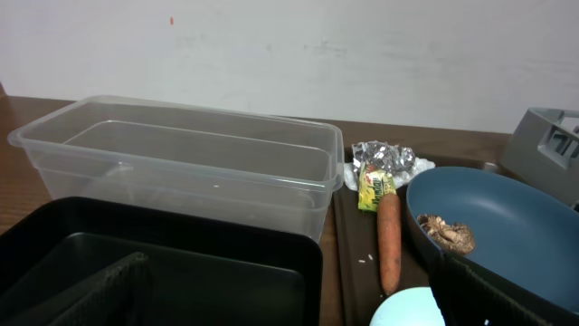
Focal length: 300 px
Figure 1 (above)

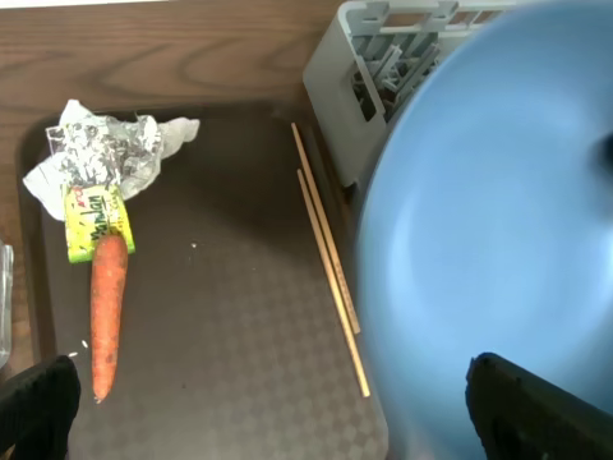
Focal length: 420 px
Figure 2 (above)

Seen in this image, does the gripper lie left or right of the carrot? right
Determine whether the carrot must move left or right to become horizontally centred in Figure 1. left
